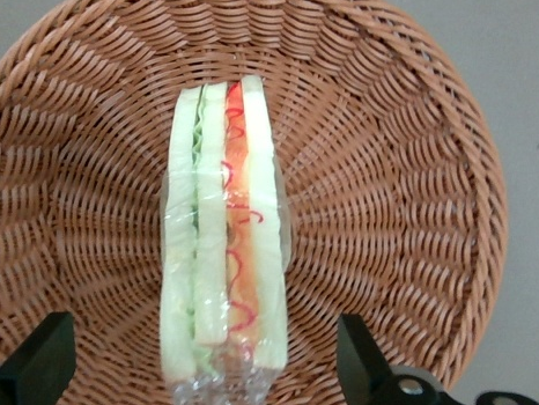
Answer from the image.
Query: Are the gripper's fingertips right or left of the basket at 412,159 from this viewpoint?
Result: left
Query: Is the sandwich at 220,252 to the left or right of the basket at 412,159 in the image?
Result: left
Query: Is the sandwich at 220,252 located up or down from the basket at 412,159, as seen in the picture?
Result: down
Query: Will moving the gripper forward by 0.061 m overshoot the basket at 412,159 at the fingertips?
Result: nope
